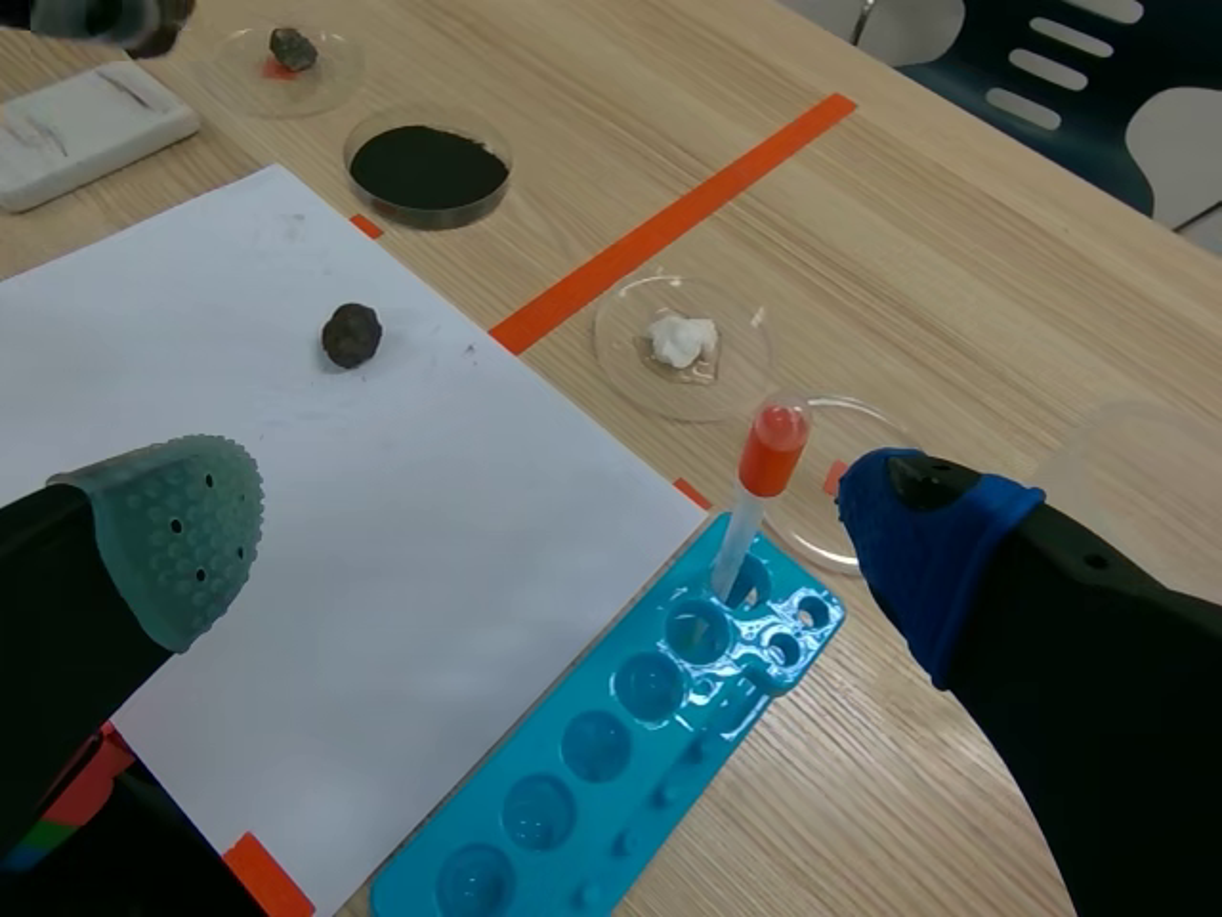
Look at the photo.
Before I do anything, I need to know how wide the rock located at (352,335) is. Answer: Maybe 1.0 inches.
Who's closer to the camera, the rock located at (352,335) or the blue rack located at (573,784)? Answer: Going with the blue rack.
